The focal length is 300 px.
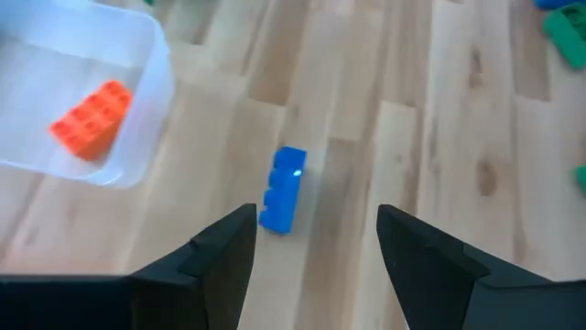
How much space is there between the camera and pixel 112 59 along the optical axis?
10.69 inches

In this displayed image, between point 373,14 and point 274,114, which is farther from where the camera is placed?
point 373,14

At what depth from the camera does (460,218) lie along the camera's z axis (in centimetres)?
26.3

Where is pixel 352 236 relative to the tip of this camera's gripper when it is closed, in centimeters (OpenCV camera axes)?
(3.9, 4.0, 14.1)

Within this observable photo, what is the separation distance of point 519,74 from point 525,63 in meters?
0.017

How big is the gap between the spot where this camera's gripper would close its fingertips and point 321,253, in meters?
0.146

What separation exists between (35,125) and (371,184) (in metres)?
0.293

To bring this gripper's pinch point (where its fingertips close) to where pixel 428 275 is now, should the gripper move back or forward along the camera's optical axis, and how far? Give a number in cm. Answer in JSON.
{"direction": "back", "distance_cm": 3.4}

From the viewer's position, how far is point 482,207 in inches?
10.51

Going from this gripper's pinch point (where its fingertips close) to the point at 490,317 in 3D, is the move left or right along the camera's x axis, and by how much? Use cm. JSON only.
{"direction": "right", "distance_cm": 2.7}

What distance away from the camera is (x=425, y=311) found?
0.253 ft

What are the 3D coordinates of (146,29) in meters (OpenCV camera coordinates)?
(-0.113, -0.105, 0.225)

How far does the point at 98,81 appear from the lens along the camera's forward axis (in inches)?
10.47

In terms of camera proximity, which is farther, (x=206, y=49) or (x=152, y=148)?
(x=206, y=49)

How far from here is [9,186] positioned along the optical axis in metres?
0.235

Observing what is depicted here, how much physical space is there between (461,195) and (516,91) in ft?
0.442

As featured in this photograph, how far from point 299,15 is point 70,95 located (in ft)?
0.753

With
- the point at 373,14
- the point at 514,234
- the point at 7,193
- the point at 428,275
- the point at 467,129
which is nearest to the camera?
the point at 428,275

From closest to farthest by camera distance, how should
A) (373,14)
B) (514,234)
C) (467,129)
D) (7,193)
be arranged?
(7,193) < (514,234) < (467,129) < (373,14)

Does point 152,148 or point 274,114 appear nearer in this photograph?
point 152,148

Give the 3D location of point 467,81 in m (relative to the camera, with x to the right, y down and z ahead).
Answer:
(0.177, -0.089, 0.301)

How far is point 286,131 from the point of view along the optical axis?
0.887 feet

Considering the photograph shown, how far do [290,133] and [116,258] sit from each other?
0.174 metres

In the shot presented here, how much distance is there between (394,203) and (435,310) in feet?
0.641

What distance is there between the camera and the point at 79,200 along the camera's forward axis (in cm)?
23.8

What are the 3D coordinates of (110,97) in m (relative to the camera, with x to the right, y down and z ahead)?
(-0.151, -0.057, 0.241)

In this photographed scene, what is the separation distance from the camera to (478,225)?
26.2 centimetres
